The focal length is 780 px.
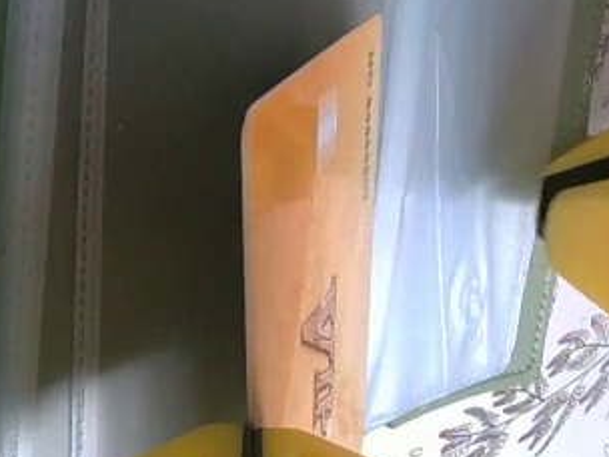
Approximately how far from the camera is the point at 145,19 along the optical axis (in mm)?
103

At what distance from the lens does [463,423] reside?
0.666ft

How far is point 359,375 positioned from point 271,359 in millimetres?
42

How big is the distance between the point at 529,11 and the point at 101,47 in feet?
0.352

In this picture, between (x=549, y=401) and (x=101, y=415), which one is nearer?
(x=101, y=415)

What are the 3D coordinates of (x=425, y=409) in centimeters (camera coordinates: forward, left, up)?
(18.5, -2.7, -4.1)

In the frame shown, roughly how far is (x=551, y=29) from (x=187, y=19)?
0.105m

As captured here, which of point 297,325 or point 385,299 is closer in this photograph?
point 297,325

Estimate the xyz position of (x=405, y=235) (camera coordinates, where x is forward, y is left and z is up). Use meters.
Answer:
(0.157, -0.020, -0.001)

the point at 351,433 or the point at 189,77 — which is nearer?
the point at 189,77

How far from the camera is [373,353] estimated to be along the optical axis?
0.162 m

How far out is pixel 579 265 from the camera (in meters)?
0.148

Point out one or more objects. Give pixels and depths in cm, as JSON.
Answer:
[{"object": "orange card", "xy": [311, 241], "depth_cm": 10.8}]

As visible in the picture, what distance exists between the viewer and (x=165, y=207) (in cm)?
11.3

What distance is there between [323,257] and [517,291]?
0.322ft

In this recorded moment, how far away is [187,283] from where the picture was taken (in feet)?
0.392

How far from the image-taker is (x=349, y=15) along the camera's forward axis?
13.1cm

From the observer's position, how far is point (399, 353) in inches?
6.65
